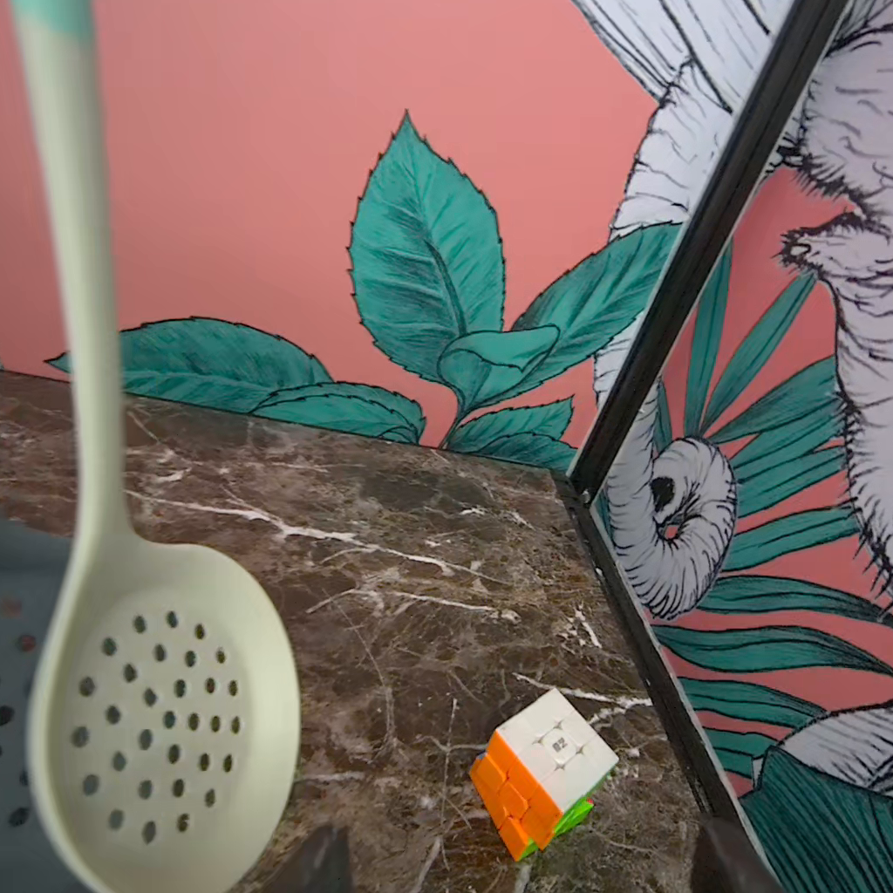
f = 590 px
Is the gripper going to be short of the puzzle cube seen at (x=544, y=762) even after moving 10 inches in the direction it points?
no

What left-right shift would put the TCP in line with the puzzle cube seen at (x=544, y=762) (inches)?
0.5 inches right

